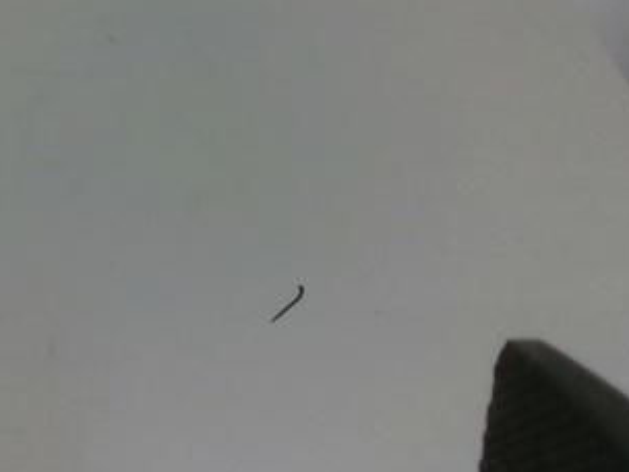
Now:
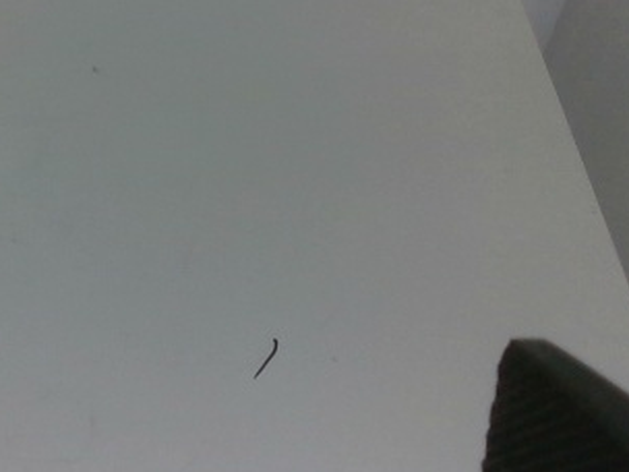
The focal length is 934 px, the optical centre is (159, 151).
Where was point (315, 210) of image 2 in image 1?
[356, 172]
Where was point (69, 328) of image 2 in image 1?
[42, 252]
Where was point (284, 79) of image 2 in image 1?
[323, 63]
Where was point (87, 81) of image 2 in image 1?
[101, 48]
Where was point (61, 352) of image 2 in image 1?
[27, 275]
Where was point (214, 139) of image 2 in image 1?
[239, 104]
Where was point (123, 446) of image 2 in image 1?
[91, 377]
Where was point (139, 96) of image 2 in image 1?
[157, 63]
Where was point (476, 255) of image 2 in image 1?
[557, 228]
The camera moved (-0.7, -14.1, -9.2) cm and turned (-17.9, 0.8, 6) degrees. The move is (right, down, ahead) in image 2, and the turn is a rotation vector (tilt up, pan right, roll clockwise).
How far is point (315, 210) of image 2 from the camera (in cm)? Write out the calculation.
Same point in image 1: (356, 172)
Lens distortion: small
Corrected for the turn = (356, 172) rotated by (17.9, -0.8, -6) degrees = (337, -148)
Disparity in y = -148 - 210 = -358 px
Pixels from centre = -148 - 151 = -299 px
Depth = (focal length × move down - pixels from centre × move ahead) / disparity = (934 × (-14.1) - (-299) × (-9.2)) / (-358) = (-13169.4 - 2750.8) / (-358) = -15920.2 / (-358) = 44.5 cm
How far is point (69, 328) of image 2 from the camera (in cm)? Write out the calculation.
Same point in image 1: (42, 252)
Lens distortion: small
Corrected for the turn = (42, 252) rotated by (17.9, -0.8, -6) degrees = (23, -30)
Disparity in y = -30 - 328 = -358 px
Pixels from centre = -30 - 151 = -181 px
Depth = (focal length × move down - pixels from centre × move ahead) / disparity = (934 × (-14.1) - (-181) × (-9.2)) / (-358) = (-13169.4 - 1665.2) / (-358) = -14834.6 / (-358) = 41.4 cm
